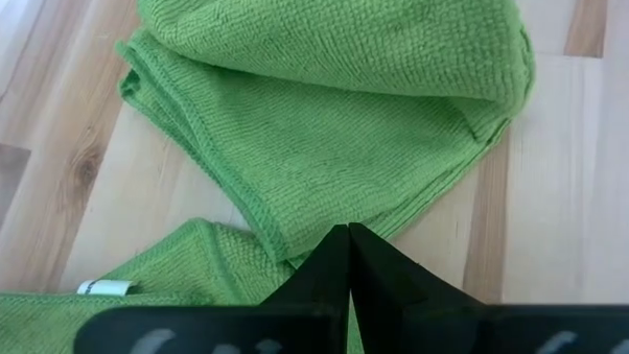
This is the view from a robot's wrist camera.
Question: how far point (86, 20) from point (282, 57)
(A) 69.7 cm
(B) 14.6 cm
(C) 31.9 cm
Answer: B

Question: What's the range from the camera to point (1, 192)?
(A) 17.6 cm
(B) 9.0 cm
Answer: A

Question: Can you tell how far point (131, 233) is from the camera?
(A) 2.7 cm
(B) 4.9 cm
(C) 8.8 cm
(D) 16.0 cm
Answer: D

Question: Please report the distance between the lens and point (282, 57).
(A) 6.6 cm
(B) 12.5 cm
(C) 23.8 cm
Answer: B

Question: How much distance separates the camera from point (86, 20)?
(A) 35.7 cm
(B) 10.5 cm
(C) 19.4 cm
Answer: C

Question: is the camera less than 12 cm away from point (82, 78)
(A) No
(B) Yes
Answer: A

